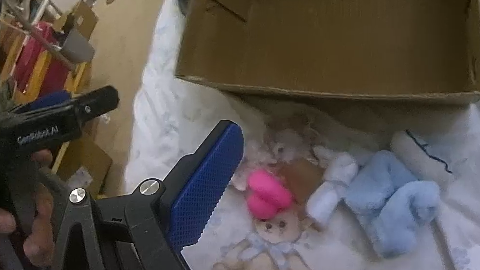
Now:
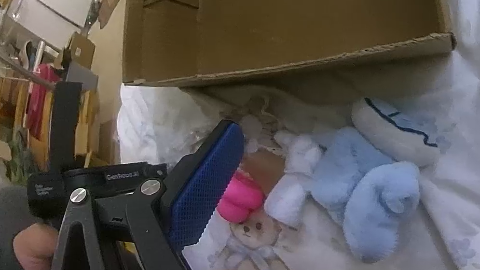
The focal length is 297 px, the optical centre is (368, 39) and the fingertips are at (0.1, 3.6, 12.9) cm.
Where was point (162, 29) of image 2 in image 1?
[213, 33]
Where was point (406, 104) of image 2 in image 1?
[432, 139]
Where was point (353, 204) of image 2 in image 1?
[389, 208]
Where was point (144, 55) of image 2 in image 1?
[196, 54]
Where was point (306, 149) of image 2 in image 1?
[348, 163]
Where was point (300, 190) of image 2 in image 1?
[335, 196]
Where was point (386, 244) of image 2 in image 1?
[409, 243]
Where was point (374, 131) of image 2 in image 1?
[409, 155]
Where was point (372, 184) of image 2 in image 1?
[407, 194]
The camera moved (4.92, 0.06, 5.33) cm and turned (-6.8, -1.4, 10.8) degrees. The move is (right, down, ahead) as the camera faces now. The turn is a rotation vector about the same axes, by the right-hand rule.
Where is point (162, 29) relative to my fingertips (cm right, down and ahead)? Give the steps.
Same point in image 1: (213, 33)
Lens distortion: too large to triangulate
Estimated depth: about 26.4 cm
Right of the camera: about -22.1 cm
Down from the camera: about -1.1 cm
Offset = (right, down, depth) - fingertips = (-22.1, -1.1, 26.4) - (0.1, 3.6, 12.9) = (-22.2, -4.7, 13.5) cm
Between the fingers? no
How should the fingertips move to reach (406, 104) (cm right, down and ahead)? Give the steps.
Same point in image 1: (432, 139)
Lens distortion: small
With the camera's turn undone = (432, 139) rotated by (6.8, 1.4, -10.8) degrees = (452, 88)
Parallax in x = 452 - 406 = 46 px
Pixels from centre = 452 - 368 = 84 px
Depth = (focal length * move right - pixels from centre * move ahead) / parallax = (297 * 4.92 - 84 * 5.33) / 46 = (1461.24 - 447.72) / 46 = 1013.52 / 46 = 22.0 cm
Right of the camera = (x - centre x) * depth / focal length = (406 - 368) * 22.0 / 297 = 2.8 cm
Down from the camera = (y - centre y) * depth / focal length = (104 - 39) * 22.0 / 297 = 4.8 cm
Offset = (right, down, depth) - fingertips = (2.8, 4.8, 22.0) - (0.1, 3.6, 12.9) = (2.7, 1.2, 9.1) cm
Between the fingers? no
